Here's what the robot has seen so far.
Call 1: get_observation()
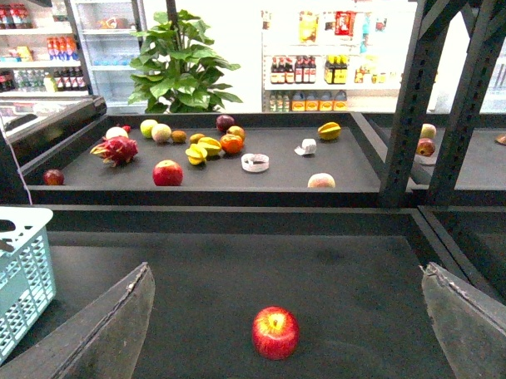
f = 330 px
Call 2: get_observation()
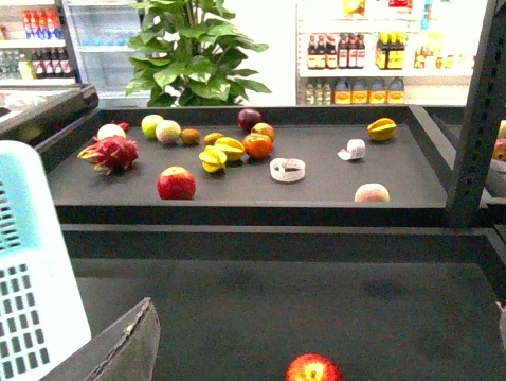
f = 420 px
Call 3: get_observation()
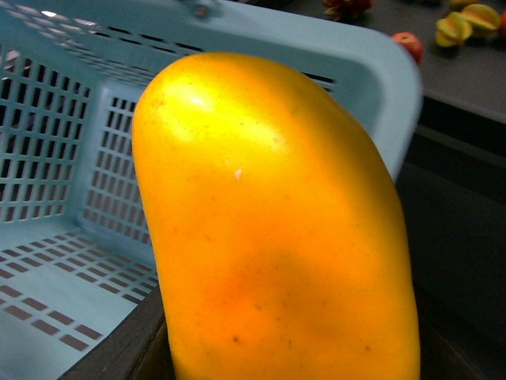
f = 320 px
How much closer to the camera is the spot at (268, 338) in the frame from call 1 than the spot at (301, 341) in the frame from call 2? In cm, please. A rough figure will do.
13
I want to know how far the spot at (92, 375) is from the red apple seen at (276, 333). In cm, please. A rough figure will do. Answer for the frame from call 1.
49
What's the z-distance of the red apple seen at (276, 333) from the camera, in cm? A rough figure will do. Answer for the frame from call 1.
51
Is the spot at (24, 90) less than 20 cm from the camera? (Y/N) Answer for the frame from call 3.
N
